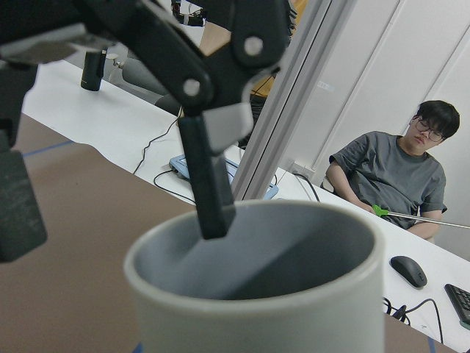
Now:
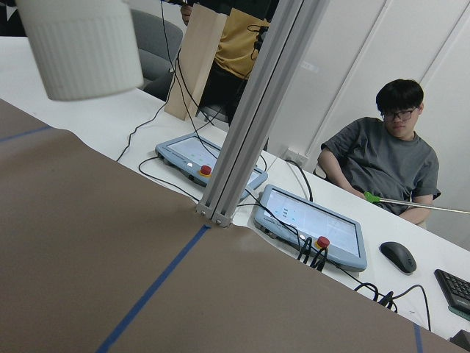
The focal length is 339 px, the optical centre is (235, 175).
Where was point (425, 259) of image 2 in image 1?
[435, 273]
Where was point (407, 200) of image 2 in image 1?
[415, 214]
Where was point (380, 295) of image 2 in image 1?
[392, 309]
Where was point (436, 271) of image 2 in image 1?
[446, 286]
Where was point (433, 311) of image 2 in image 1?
[445, 325]
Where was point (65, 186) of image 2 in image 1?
[89, 199]
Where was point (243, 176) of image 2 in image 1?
[260, 190]
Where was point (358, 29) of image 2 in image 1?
[364, 45]
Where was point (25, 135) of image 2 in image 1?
[49, 150]
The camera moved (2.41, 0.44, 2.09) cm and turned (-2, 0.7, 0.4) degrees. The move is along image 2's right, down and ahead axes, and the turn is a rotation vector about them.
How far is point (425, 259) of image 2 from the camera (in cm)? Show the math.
Same point in image 1: (435, 273)
Lens distortion: small
Corrected for the turn = (435, 273) rotated by (2, -0.7, -0.4) degrees = (428, 258)
Disparity in x = 428 - 425 = 3 px, too small to triangulate
Depth by eye ≈ 102.9 cm
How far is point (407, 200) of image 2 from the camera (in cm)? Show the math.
Same point in image 1: (415, 214)
Lens distortion: small
Corrected for the turn = (415, 214) rotated by (2, -0.7, -0.4) degrees = (409, 201)
Disparity in x = 409 - 407 = 2 px, too small to triangulate
Depth by eye ≈ 167.6 cm
